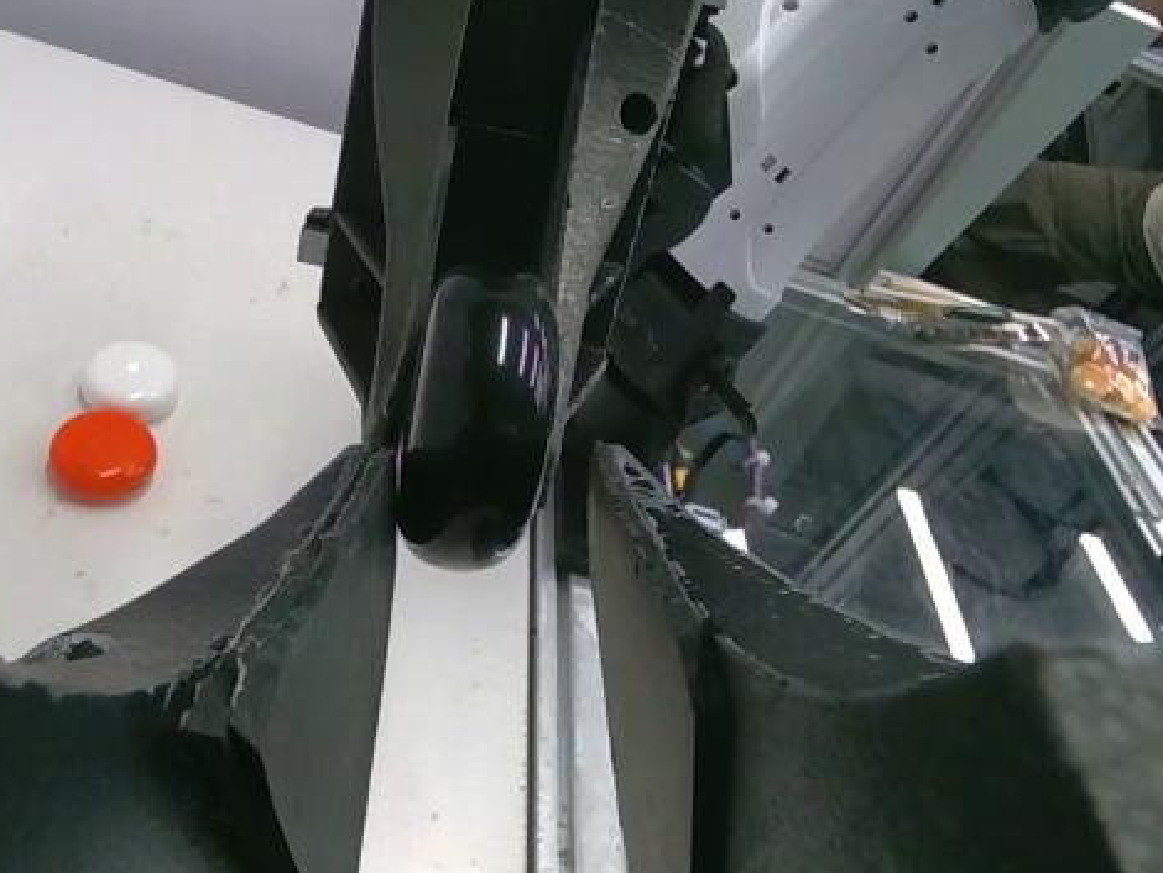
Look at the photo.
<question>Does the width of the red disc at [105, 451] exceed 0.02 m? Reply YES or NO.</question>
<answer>YES</answer>
